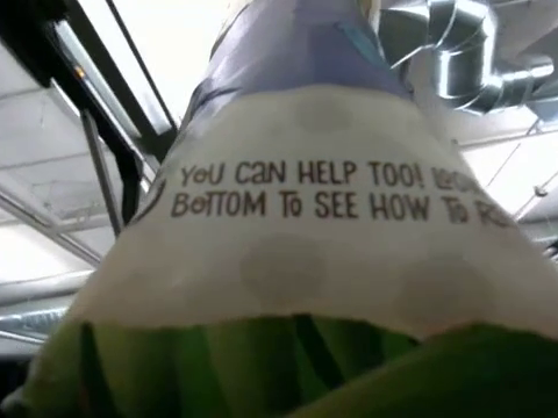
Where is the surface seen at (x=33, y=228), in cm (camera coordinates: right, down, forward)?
(-192.5, 14.9, 281.2)

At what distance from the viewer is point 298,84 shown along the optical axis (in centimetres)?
8.1

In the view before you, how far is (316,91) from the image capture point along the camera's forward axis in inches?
3.14

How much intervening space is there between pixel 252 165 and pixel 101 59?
1.28 metres

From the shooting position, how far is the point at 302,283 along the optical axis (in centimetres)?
5.6

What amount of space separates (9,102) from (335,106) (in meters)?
2.50

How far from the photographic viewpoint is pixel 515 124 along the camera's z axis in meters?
2.44

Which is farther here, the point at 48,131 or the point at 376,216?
the point at 48,131

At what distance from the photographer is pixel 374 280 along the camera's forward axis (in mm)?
59

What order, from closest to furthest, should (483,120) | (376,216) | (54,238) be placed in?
1. (376,216)
2. (483,120)
3. (54,238)

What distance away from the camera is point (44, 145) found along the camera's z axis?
7.456 feet

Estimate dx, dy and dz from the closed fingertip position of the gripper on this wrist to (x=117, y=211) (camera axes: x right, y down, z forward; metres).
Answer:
(-0.352, -0.013, 0.685)

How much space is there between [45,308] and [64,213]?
148.0 cm

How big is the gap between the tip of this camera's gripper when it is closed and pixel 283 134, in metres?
0.05

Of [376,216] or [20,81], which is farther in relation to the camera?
[20,81]

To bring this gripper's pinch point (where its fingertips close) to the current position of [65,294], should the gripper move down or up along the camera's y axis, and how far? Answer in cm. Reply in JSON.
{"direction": "down", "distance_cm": 85.1}

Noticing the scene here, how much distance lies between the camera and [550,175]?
2857 millimetres

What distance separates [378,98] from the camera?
0.08m

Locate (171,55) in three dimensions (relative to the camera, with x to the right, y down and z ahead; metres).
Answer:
(-0.460, -0.657, 1.581)

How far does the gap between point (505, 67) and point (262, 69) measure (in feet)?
7.36

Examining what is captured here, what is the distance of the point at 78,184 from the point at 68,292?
163.2 centimetres

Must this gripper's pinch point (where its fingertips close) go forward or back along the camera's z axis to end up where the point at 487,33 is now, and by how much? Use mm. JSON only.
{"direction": "forward", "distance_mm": 1681}

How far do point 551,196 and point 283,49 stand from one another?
11.869ft

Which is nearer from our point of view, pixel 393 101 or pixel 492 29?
pixel 393 101

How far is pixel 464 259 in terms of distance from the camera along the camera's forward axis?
5.8 centimetres

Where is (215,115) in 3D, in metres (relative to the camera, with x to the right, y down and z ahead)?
(-0.014, -0.020, 0.079)

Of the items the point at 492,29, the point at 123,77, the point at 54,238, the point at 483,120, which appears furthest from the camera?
the point at 54,238
